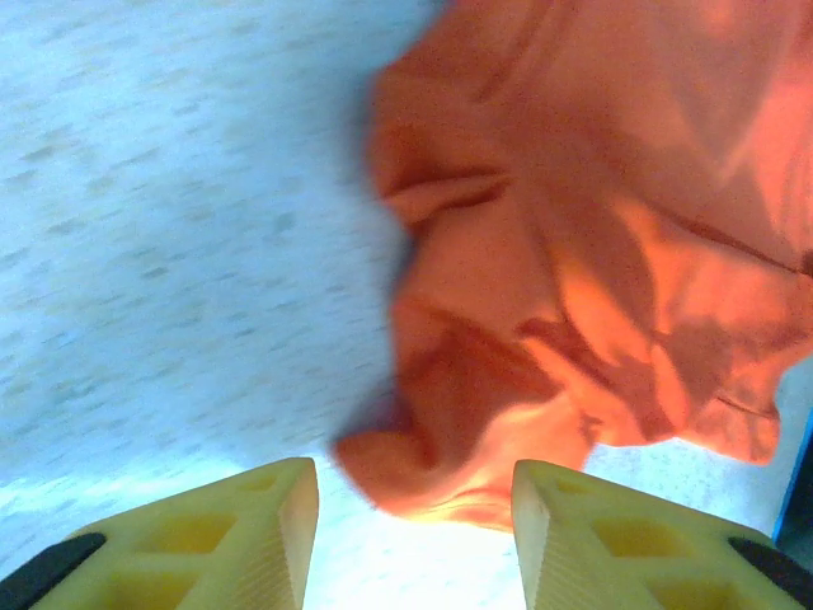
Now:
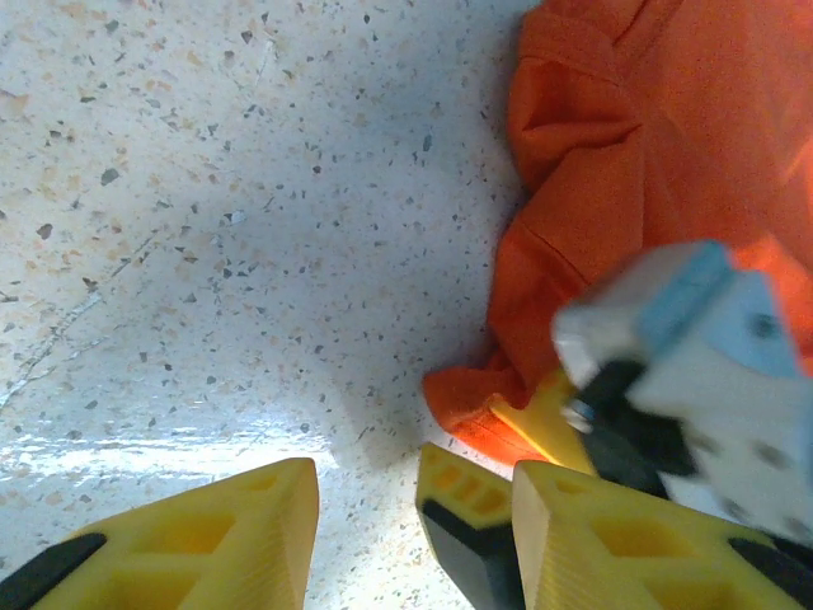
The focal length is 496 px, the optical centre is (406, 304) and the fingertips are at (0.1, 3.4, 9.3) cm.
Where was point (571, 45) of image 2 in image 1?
[425, 106]
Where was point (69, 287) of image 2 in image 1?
out of view
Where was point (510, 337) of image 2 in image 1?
[420, 396]
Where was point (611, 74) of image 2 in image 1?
[475, 129]
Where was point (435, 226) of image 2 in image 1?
[310, 302]
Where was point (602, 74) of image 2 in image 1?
[464, 131]
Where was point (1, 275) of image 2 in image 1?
out of view
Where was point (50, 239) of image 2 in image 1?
out of view
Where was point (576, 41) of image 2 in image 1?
[430, 101]
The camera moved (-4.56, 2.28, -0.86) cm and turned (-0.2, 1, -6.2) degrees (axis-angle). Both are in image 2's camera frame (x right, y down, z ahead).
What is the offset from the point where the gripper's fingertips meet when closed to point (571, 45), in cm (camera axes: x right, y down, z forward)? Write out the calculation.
Match in image 1: (425, 106)
Lens distortion: small
With the camera's turn undone = (425, 106) rotated by (0.2, -1, 6.2) degrees = (438, 107)
Parallax in x = 438 - 571 = -133 px
Pixels from centre = 438 - 406 = 32 px
Depth = (focal length * move right - pixels from centre * move ahead) / parallax = (496 * (-4.56) - 32 * (-0.86)) / (-133) = (-2261.76 - (-27.52)) / (-133) = -2234.24 / (-133) = 16.8 cm
Right of the camera = (x - centre x) * depth / focal length = (571 - 406) * 16.8 / 496 = 5.6 cm
Down from the camera = (y - centre y) * depth / focal length = (45 - 304) * 16.8 / 496 = -8.8 cm
From the fingertips = (right, down, depth) - fingertips = (5.6, -8.8, 16.8) - (0.1, 3.4, 9.3) = (5.5, -12.2, 7.5) cm
Is that point where the fingertips would close? no
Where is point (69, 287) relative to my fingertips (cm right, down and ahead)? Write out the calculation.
Match in image 1: out of view, so can't triangulate
Depth by eye ≈ 11.8 cm
Right of the camera = (x - centre x) * depth / focal length = (69 - 406) * 11.8 / 496 = -8.0 cm
Down from the camera = (y - centre y) * depth / focal length = (287 - 304) * 11.8 / 496 = -0.4 cm
From the fingertips = (right, down, depth) - fingertips = (-8.0, -0.4, 11.8) - (0.1, 3.4, 9.3) = (-8.1, -3.8, 2.5) cm
Is that point where the fingertips would close? no
